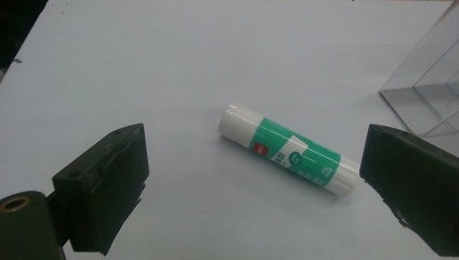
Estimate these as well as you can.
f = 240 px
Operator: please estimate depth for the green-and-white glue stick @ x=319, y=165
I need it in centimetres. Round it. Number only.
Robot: 15
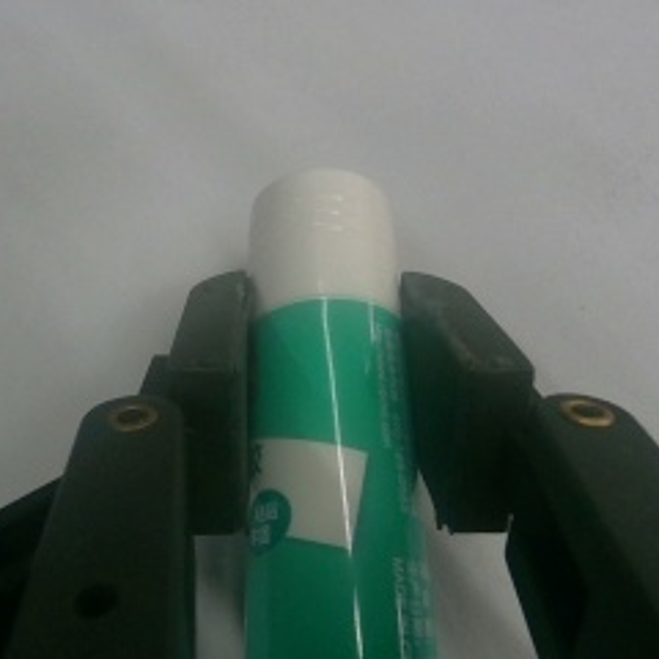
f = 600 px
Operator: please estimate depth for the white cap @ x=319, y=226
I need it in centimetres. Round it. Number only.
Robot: 9
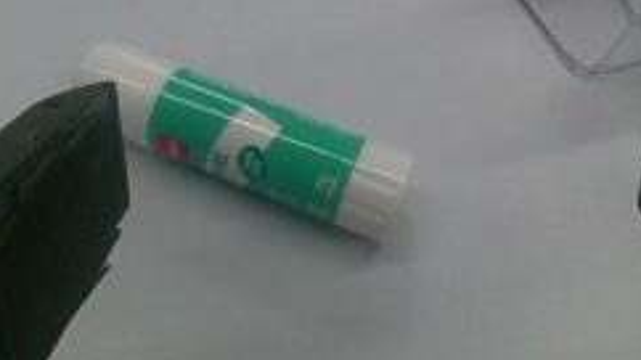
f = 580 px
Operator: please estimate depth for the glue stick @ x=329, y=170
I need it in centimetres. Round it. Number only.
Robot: 15
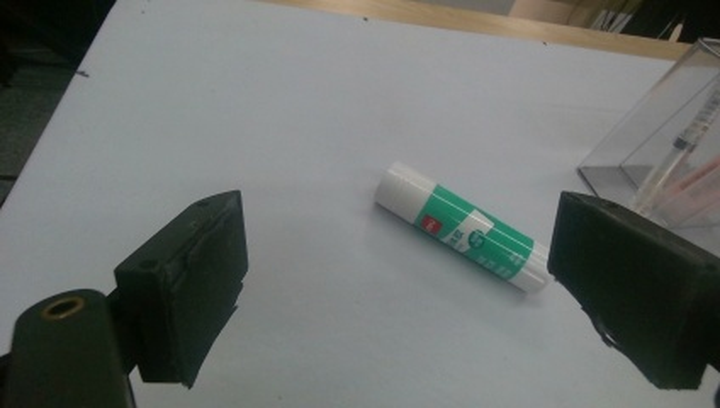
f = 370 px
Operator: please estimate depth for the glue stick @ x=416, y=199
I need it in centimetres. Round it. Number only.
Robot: 19
